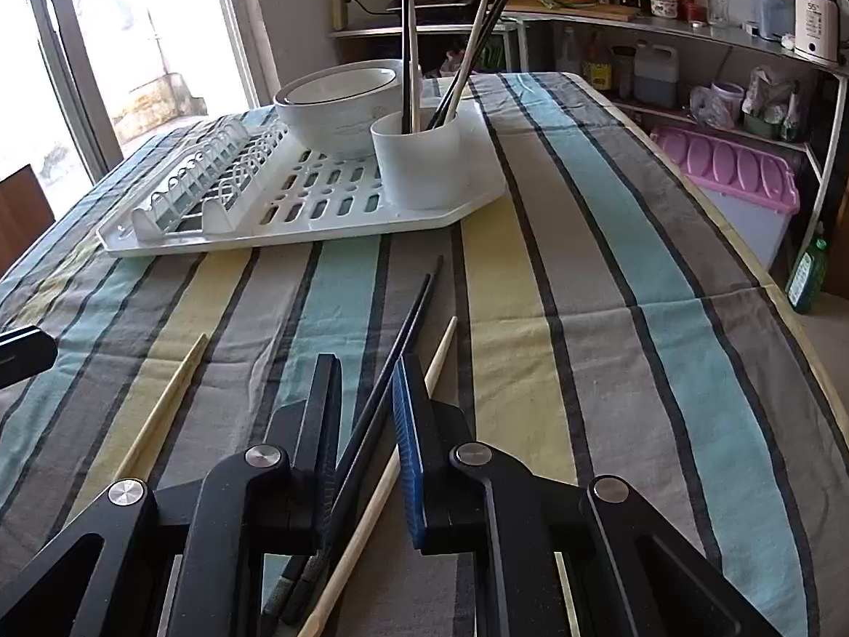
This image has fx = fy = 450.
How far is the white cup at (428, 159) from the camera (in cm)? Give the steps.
Actual size ≈ 6.2 cm
Edge pixels: (379, 168), (462, 154)
Size in the image = √((462 - 379)² + (168 - 154)²) = 84 px
Depth = focal length · actual size / size in the image = 450 · 6.2 / 84 = 33.2 cm
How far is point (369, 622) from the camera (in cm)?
12.7
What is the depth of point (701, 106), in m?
1.106
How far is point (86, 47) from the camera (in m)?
1.024
